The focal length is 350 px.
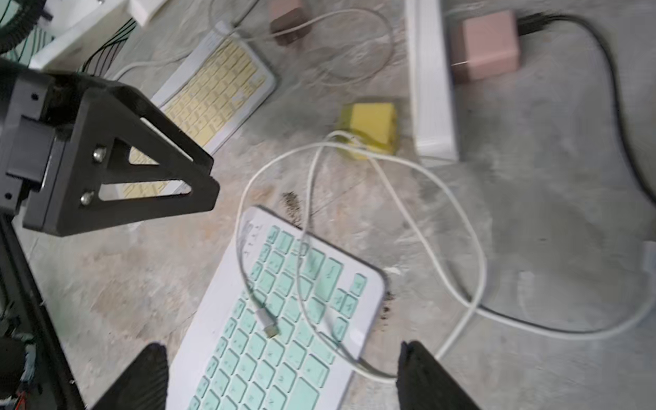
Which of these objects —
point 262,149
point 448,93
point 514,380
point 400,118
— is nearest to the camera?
point 514,380

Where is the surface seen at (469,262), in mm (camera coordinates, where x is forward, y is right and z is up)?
(261, 92, -34)

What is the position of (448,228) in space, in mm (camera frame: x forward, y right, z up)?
(271, 83, -14)

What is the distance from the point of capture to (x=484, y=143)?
10.86 inches

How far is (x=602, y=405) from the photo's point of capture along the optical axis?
0.223 m

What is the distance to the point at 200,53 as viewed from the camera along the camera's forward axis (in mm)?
435

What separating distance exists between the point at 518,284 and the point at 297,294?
0.499ft

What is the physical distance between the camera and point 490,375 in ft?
0.799

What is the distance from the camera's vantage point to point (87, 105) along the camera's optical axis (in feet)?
0.463

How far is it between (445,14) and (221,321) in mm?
321

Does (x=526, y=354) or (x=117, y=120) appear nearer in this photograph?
(x=117, y=120)

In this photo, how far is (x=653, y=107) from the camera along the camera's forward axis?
24.5 cm

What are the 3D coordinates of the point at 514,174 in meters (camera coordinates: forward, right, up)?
(0.264, 0.125, 0.022)

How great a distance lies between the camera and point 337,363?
0.906 ft

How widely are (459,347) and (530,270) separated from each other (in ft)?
0.207

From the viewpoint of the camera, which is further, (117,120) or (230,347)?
(230,347)

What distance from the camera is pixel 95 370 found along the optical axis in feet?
1.193

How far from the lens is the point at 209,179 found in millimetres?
195

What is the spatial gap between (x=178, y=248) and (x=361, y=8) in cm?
30.1

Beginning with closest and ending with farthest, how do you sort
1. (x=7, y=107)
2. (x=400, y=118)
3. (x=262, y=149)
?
1. (x=7, y=107)
2. (x=400, y=118)
3. (x=262, y=149)

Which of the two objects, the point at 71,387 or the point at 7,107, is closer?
the point at 7,107

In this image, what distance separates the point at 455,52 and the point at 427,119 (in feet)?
0.207

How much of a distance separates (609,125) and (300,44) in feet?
0.866
